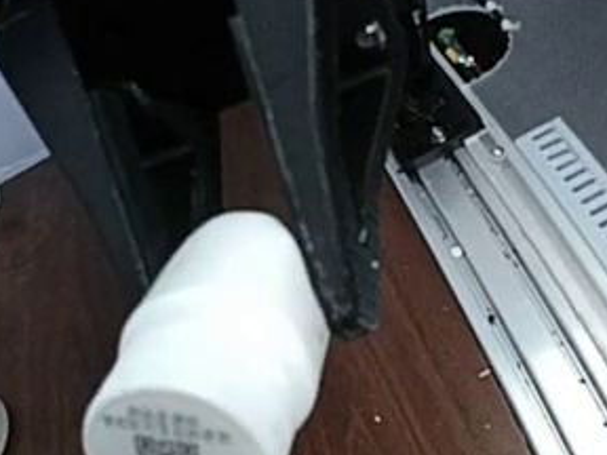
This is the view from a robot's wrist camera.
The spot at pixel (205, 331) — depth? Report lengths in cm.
Maybe 8.5 centimeters.
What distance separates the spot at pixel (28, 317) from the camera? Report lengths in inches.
Close to 22.7 inches.
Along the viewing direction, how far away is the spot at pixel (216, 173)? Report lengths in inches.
6.8 inches or so.
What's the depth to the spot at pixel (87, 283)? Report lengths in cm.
57.4 centimeters or so.
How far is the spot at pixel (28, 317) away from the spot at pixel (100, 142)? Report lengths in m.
I get 0.504 meters.
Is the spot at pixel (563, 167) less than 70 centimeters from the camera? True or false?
true
